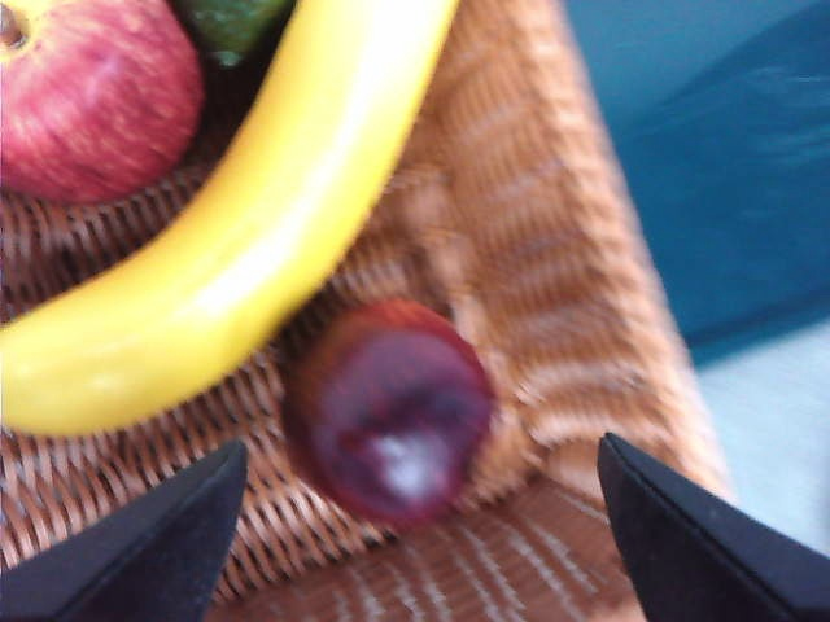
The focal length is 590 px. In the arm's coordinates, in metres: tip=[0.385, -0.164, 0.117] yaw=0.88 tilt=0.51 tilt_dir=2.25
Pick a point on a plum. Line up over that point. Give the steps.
Plum: at (391, 412)
Where the gripper would land: (418, 444)
Error right in the image ≈ -0.008 m
Error up in the image ≈ 0.008 m
Image right, in the arm's axes = (cos(yaw), sin(yaw)) = (cos(0.88), sin(0.88)) = (0.637, 0.771)
Image up, in the arm's axes = (-sin(yaw), cos(yaw)) = (-0.771, 0.637)
Move = error right × image right + error up × image up = -0.008 × (0.637, 0.771) + 0.008 × (-0.771, 0.637) = (-0.011, -0.001) m
Goal = tip + move = (0.385, -0.164) + (-0.011, -0.001) = (0.374, -0.165) m
Length of the move = √((-0.011)² + (-0.001)²) = 0.011 m
Lined up to begin with (within 0.02 m)? 0.011 < 0.02, so yes
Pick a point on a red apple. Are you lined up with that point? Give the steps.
Red apple: at (91, 97)
Where the gripper would land: (418, 444)
Error right in the image ≈ -0.078 m
Error up in the image ≈ 0.082 m
Image right, in the arm's axes = (cos(yaw), sin(yaw)) = (cos(0.88), sin(0.88)) = (0.637, 0.771)
Image up, in the arm's axes = (-sin(yaw), cos(yaw)) = (-0.771, 0.637)
Move = error right × image right + error up × image up = -0.078 × (0.637, 0.771) + 0.082 × (-0.771, 0.637) = (-0.113, -0.008) m
Goal = tip + move = (0.385, -0.164) + (-0.113, -0.008) = (0.272, -0.172) m
Length of the move = √((-0.113)² + (-0.008)²) = 0.113 m
Lined up (within 0.02 m)? 0.113 ≥ 0.02, so no
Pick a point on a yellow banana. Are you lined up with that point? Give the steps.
Yellow banana: at (219, 274)
Where the gripper would land: (418, 444)
Error right in the image ≈ -0.053 m
Error up in the image ≈ 0.045 m
Image right, in the arm's axes = (cos(yaw), sin(yaw)) = (cos(0.88), sin(0.88)) = (0.637, 0.771)
Image up, in the arm's axes = (-sin(yaw), cos(yaw)) = (-0.771, 0.637)
Move = error right × image right + error up × image up = -0.053 × (0.637, 0.771) + 0.045 × (-0.771, 0.637) = (-0.068, -0.012) m
Goal = tip + move = (0.385, -0.164) + (-0.068, -0.012) = (0.317, -0.176) m
Length of the move = √((-0.068)² + (-0.012)²) = 0.069 m
Lined up (within 0.02 m)? 0.069 ≥ 0.02, so no
